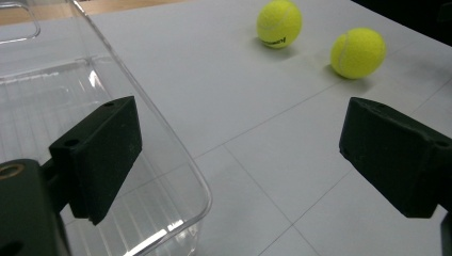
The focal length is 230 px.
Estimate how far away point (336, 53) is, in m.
0.314
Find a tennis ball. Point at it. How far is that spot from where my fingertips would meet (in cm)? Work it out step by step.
Where the fingertips would meet: at (236, 118), depth ≈ 10.8 cm
Tennis ball: at (358, 50), depth ≈ 29.1 cm
Ahead = object depth - fingertip depth = 29.1 - 10.8 = 18.3 cm
Right of the fingertips ≈ 16.3 cm
Down from the fingertips ≈ -9.3 cm
Distance = sqrt(ahead^2 + right^2 + down^2) = sqrt(18.3^2 + 16.3^2 + (-9.3)^2) = 26.2 cm
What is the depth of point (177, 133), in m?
0.220
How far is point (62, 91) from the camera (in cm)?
23.3
